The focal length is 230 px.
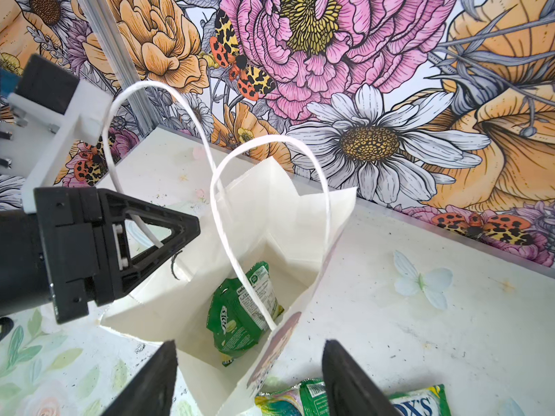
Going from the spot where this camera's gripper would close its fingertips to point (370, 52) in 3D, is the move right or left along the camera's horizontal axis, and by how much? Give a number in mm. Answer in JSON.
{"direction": "right", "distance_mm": 144}

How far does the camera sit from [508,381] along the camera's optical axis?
1.275 ft

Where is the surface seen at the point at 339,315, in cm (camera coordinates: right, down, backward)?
(10.7, 17.9, -42.2)

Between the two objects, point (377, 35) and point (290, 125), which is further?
point (290, 125)

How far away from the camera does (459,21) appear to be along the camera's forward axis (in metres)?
0.315

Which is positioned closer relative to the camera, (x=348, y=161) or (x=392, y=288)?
(x=392, y=288)

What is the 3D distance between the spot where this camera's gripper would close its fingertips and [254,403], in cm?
33.0

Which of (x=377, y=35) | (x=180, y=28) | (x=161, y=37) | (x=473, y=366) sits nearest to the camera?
(x=377, y=35)

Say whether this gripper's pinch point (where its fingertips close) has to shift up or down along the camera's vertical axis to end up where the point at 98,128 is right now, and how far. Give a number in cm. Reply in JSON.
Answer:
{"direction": "up", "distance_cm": 10.7}

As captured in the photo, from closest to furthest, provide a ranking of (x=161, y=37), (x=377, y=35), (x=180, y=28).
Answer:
(x=377, y=35) < (x=180, y=28) < (x=161, y=37)

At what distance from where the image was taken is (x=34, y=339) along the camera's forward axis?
36.3cm

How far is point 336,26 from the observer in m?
0.363

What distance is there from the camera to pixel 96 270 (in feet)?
0.411

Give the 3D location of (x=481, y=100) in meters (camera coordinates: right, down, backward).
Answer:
(0.275, -0.137, -0.362)

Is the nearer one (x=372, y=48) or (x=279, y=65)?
(x=372, y=48)

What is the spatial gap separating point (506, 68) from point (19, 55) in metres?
0.772

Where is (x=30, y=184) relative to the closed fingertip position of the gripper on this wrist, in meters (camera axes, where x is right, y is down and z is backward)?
(-0.135, -0.068, -0.029)

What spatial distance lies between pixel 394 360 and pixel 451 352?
9.4 centimetres

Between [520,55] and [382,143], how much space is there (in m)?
0.179

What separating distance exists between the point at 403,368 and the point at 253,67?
0.551 meters

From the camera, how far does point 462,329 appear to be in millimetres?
424

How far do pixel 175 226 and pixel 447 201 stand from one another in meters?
0.512

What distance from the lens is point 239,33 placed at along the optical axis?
1.381ft

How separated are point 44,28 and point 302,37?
497 millimetres

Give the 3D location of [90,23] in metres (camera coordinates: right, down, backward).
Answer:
(-0.413, -0.379, -0.482)

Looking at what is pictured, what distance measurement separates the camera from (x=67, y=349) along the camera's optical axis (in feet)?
1.178

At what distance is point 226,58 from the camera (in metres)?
0.463
